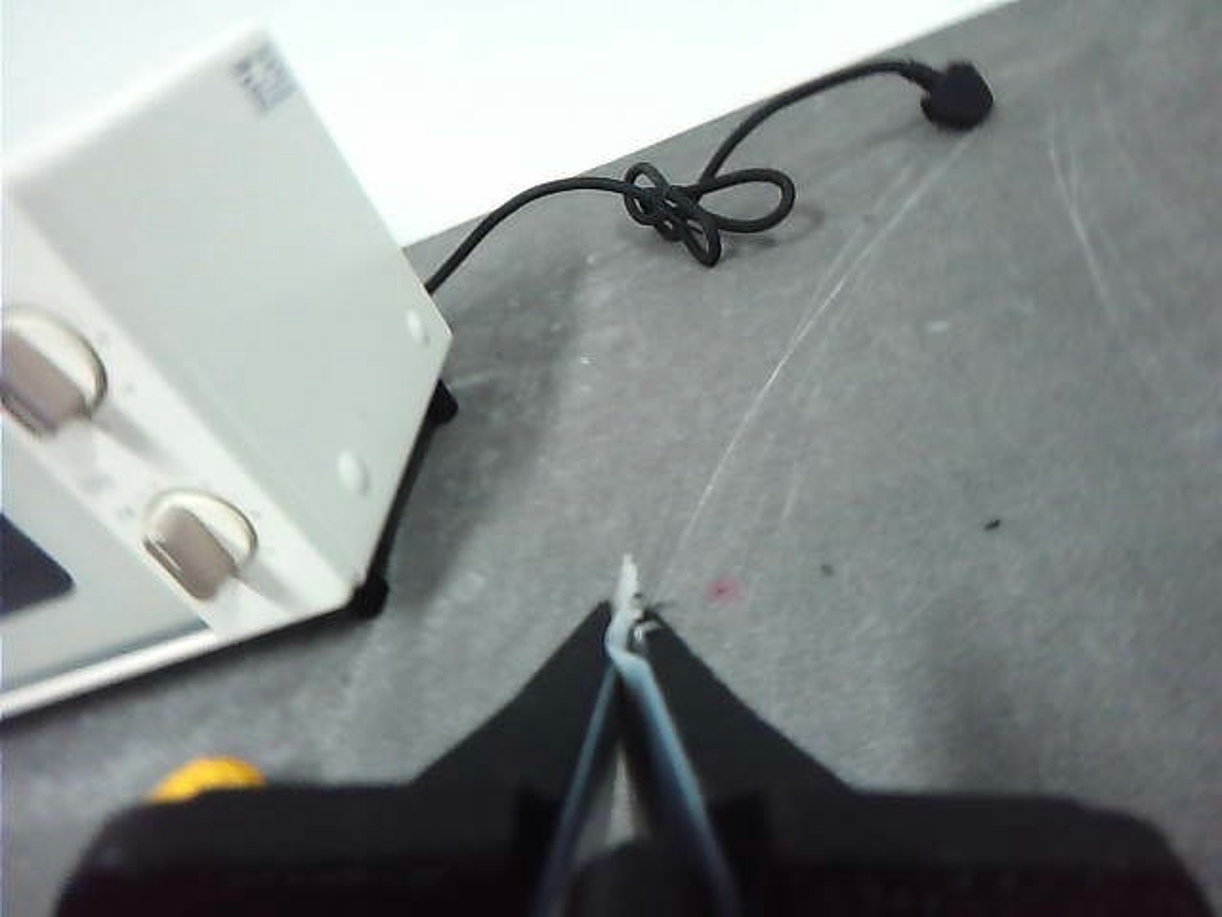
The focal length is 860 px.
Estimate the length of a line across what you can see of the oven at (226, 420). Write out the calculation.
True size ~ 24.4 cm
Edges: (226, 41), (226, 644)
Size in the image = 644 - 41 = 603 px
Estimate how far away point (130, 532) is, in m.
0.302
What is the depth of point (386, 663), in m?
0.334
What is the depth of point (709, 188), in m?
0.504
